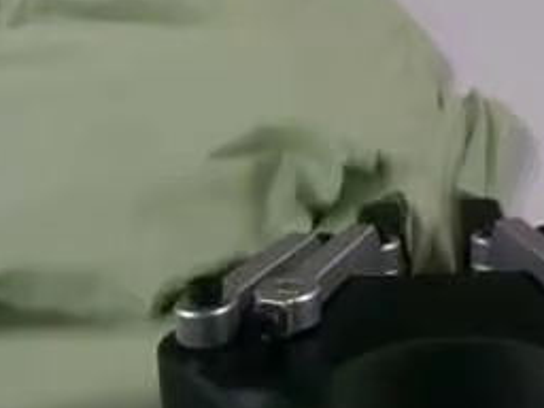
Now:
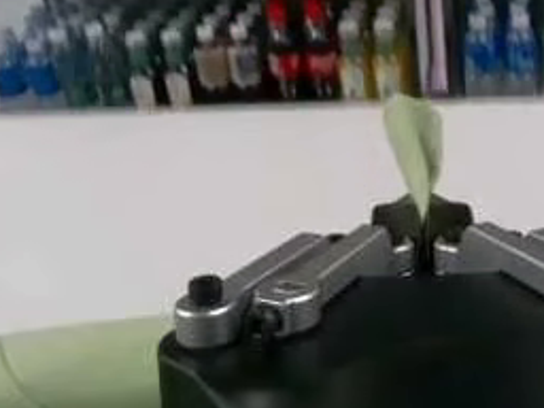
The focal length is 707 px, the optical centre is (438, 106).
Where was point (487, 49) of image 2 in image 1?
out of view
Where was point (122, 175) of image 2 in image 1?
out of view
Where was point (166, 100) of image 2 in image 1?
out of view
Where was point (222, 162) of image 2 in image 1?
out of view
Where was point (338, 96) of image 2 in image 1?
out of view
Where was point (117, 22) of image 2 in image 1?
out of view
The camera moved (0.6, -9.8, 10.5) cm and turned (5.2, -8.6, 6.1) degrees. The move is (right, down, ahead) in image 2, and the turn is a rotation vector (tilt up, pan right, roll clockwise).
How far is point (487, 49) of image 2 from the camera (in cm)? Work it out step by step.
Match in image 1: out of view, so can't triangulate
Depth ≈ 134.8 cm
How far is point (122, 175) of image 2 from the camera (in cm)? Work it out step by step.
Match in image 1: out of view, so can't triangulate
Depth ≈ 47.3 cm
